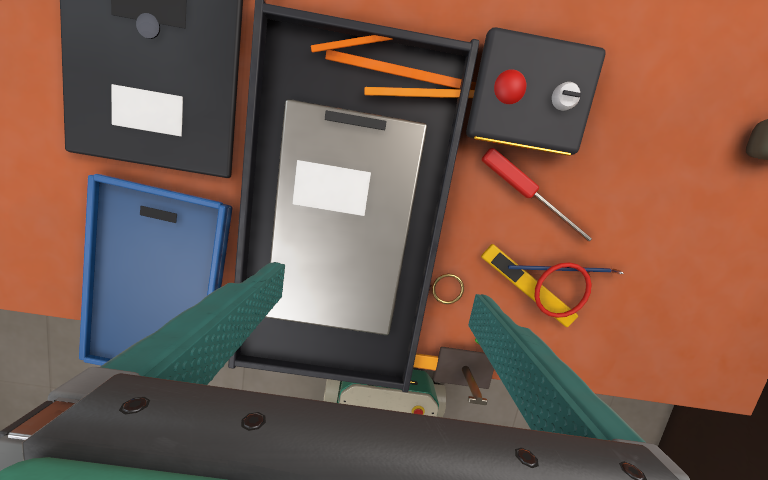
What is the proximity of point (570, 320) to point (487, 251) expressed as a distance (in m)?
0.172

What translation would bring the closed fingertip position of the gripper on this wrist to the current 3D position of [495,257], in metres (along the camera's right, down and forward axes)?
(0.165, -0.012, 0.231)

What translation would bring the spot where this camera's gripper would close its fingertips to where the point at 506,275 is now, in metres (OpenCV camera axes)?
(0.183, 0.014, 0.237)

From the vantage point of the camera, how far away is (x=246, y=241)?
0.421 m

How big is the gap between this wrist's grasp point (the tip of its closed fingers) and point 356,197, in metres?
0.231

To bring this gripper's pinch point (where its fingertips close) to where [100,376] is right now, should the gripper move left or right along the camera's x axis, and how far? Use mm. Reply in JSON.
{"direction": "left", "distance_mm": 71}

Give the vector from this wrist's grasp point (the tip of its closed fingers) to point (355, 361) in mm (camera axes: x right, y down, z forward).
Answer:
(-41, 153, 267)

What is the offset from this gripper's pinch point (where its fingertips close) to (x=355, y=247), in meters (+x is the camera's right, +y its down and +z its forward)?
(-0.037, -0.027, 0.222)

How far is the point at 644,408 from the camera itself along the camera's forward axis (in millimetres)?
1332

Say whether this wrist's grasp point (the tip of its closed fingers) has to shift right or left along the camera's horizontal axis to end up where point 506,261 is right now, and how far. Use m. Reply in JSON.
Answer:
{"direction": "right", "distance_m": 0.181}

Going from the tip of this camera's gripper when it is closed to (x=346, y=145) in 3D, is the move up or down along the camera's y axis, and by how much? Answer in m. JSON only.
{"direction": "up", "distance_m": 0.163}

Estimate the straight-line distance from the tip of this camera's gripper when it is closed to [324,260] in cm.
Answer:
24.0

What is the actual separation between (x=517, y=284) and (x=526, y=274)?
20 mm

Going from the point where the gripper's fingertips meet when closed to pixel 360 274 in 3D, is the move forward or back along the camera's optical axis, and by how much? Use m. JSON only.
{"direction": "forward", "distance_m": 0.230}

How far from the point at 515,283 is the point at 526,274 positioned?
0.067ft

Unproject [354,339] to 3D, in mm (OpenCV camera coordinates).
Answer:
(-46, 154, 465)

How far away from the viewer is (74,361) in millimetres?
1257

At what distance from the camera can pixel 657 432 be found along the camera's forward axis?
4.452 ft

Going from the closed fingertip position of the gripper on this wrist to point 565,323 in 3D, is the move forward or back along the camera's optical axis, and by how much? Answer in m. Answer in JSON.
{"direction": "forward", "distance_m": 0.255}

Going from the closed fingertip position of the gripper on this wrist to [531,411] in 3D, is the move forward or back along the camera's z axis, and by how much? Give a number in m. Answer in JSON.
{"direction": "back", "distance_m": 0.082}
